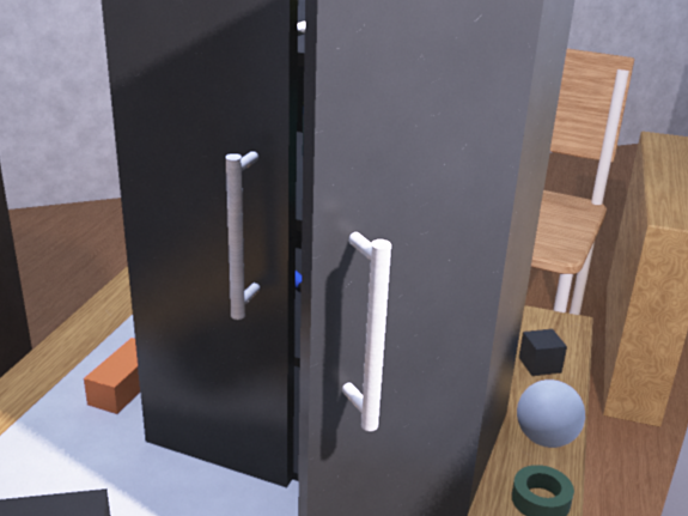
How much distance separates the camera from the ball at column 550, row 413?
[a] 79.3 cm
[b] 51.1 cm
a
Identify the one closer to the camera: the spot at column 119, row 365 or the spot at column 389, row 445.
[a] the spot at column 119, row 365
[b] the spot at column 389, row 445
b
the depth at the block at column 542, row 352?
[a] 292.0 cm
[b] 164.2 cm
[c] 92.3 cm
c
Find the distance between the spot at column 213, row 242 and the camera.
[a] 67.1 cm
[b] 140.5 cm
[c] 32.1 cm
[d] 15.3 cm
a
